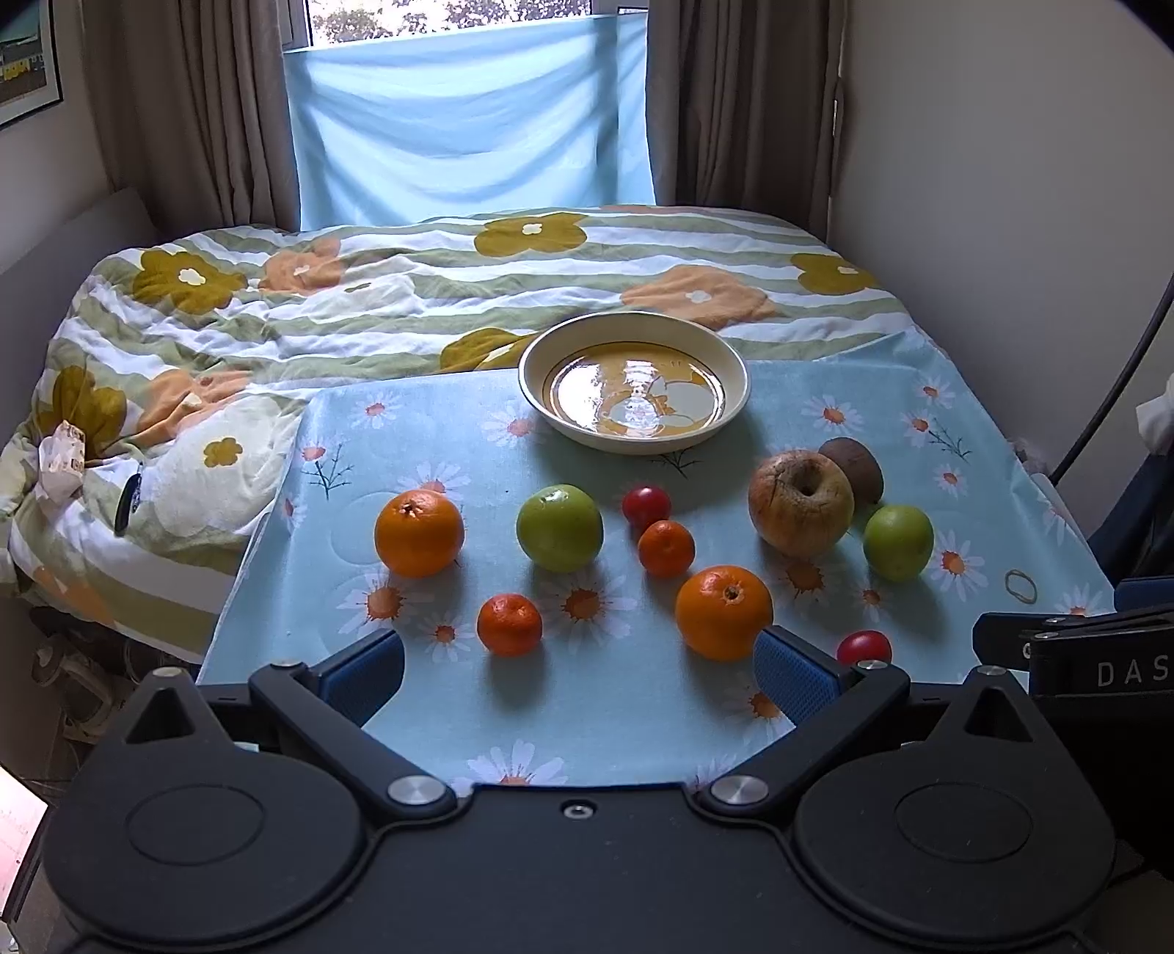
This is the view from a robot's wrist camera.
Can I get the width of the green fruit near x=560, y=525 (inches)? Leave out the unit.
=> 2.1
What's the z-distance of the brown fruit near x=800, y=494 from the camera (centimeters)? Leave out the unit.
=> 32.9
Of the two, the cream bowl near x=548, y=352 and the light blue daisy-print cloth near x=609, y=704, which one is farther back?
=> cream bowl
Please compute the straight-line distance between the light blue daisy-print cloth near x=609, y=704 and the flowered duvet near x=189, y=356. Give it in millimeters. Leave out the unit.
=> 1113
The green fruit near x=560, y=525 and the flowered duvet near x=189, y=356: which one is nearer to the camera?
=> green fruit
